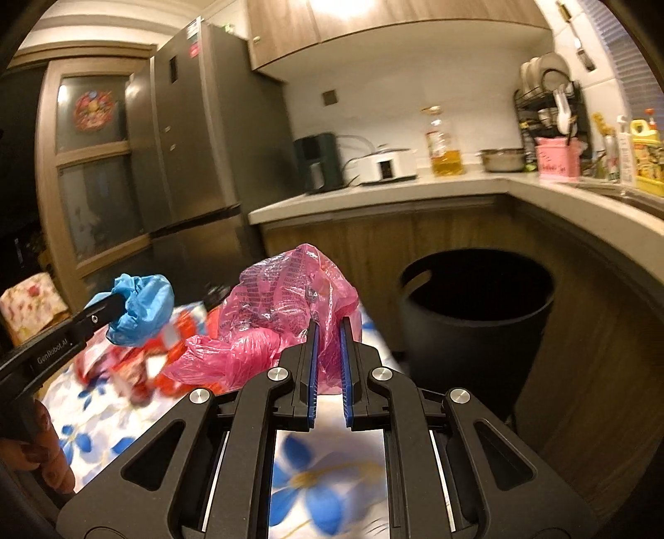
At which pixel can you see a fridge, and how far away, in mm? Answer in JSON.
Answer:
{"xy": [195, 145], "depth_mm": 840}

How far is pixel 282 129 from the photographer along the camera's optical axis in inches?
50.43

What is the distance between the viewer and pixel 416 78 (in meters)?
1.042

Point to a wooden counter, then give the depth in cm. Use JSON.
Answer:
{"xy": [415, 195], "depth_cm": 77.5}

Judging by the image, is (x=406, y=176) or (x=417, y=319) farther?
(x=406, y=176)

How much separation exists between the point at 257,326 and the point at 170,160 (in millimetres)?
1135

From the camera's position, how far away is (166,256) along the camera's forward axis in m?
1.157

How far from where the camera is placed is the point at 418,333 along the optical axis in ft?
0.882

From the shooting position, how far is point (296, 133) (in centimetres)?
137.8

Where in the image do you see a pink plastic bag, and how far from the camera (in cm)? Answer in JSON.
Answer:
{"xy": [282, 307], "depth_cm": 14.3}

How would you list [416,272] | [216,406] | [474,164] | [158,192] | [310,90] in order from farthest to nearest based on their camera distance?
[310,90], [474,164], [158,192], [416,272], [216,406]

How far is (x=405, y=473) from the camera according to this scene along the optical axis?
41 millimetres

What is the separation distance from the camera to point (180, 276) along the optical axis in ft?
3.809

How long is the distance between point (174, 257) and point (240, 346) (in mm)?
1248

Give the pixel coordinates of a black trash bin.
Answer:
(477,315)

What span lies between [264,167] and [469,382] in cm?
116.5

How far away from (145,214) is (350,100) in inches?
52.18

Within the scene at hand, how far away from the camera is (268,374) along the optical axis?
0.079 meters

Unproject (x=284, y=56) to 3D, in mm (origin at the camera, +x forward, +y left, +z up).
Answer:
(892, 209, 996)

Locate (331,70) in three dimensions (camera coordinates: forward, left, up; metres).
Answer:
(1.159, -0.018, 1.132)
